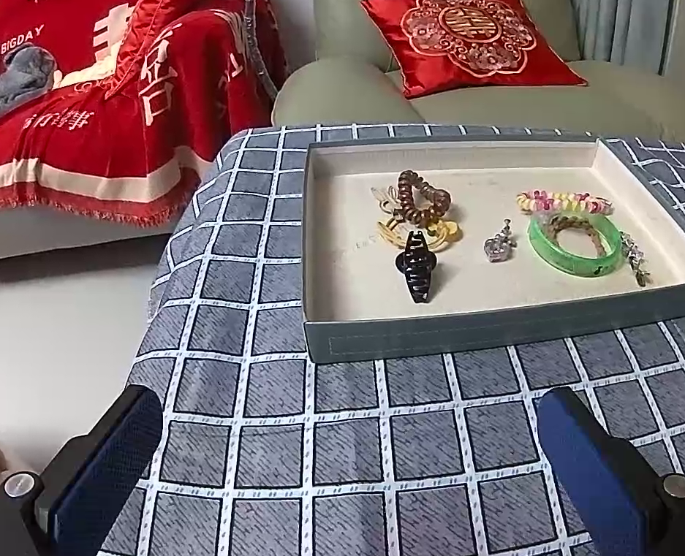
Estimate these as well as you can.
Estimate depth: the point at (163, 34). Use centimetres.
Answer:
73 centimetres
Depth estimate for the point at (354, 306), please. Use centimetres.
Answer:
28 centimetres
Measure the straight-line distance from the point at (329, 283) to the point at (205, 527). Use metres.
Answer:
0.17 metres
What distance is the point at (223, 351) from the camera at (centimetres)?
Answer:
26 centimetres
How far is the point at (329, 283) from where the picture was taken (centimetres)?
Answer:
30 centimetres
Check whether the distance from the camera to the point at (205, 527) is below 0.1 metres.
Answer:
no
